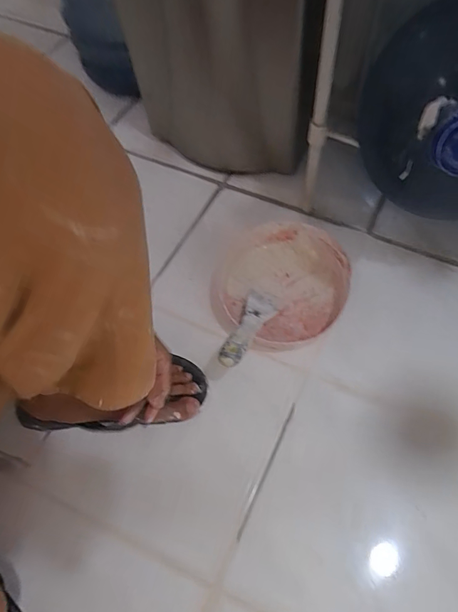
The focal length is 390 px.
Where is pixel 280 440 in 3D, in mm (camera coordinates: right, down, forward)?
(74, 191, 542)

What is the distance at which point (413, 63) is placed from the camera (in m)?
0.59

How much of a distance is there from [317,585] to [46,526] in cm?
34.1

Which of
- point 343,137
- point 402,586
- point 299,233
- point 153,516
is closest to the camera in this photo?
point 402,586

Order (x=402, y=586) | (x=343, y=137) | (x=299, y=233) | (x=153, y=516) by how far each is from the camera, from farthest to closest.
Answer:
1. (x=299, y=233)
2. (x=343, y=137)
3. (x=153, y=516)
4. (x=402, y=586)

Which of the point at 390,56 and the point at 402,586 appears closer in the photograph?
the point at 402,586

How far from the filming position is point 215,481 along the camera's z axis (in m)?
0.53

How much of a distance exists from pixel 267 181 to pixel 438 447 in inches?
21.72

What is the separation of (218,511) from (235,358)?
0.20 metres

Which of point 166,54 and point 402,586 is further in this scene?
point 166,54

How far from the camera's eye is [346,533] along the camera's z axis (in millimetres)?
471

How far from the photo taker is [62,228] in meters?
0.18

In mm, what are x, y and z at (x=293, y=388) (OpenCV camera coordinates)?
(96, 122, 562)

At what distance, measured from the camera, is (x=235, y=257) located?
2.240 feet

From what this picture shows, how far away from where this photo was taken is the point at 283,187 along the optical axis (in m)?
0.75

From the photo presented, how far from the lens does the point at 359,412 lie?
1.780 ft

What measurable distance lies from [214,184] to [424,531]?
682 millimetres

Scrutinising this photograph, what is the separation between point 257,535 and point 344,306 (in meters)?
0.35

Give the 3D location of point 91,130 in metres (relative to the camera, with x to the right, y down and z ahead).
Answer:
(-0.066, -0.085, 0.204)

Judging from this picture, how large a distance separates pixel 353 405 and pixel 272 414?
118mm

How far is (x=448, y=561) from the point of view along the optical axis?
0.45 meters

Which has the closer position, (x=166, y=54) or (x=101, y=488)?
(x=101, y=488)

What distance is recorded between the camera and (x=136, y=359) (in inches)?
14.37
